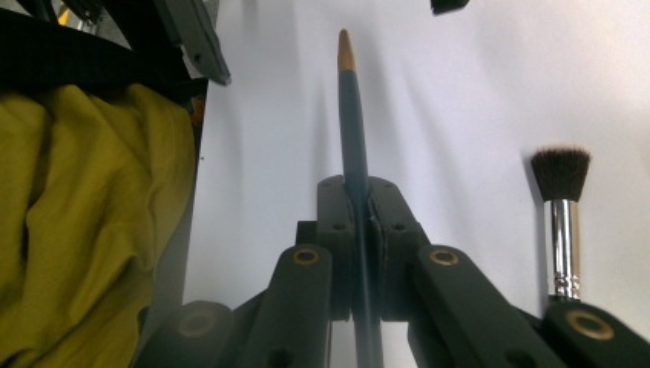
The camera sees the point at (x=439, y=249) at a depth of 73 millimeters.
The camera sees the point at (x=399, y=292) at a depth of 79 millimeters.
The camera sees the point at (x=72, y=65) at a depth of 295 millimeters.
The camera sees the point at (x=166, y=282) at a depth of 246 millimeters.
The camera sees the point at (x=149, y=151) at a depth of 299 millimeters.
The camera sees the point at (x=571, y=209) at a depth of 160 millimeters.
